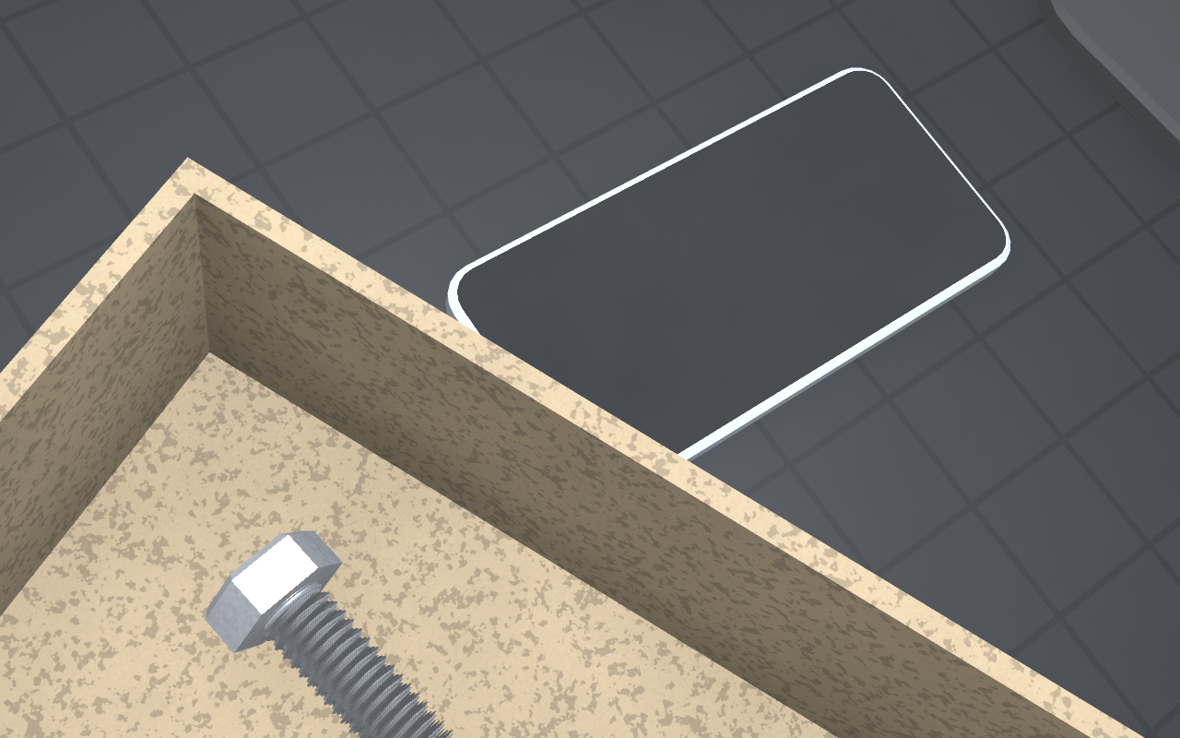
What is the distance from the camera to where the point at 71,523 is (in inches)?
12.46

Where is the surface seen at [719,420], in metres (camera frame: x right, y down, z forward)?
(0.031, 0.012, 0.352)

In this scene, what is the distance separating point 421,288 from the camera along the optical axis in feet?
1.180

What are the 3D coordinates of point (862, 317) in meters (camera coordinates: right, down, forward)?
(0.068, -0.013, 0.371)

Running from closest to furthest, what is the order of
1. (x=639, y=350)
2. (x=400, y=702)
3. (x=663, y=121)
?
(x=400, y=702), (x=639, y=350), (x=663, y=121)

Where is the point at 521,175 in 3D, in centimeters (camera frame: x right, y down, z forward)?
(-1.8, -4.9, 37.8)

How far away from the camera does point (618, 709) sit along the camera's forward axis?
12.77 inches

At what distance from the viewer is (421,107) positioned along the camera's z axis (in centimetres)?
38.0

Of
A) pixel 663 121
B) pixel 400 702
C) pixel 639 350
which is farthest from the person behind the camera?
pixel 663 121

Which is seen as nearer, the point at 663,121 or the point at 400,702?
the point at 400,702

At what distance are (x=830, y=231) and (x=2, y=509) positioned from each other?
0.209 meters

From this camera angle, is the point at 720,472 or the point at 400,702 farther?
the point at 720,472

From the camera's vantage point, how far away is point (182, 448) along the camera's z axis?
1.080 ft

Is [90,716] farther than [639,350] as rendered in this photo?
No

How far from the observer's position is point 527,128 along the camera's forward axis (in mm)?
384

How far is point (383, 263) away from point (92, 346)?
101mm

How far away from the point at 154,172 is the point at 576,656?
154mm

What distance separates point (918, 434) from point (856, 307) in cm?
3.5

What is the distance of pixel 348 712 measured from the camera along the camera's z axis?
0.975 feet

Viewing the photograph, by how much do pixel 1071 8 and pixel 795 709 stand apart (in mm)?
222

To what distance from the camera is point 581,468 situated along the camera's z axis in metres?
0.285

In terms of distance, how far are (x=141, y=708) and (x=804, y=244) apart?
0.630ft

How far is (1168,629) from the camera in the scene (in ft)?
1.187
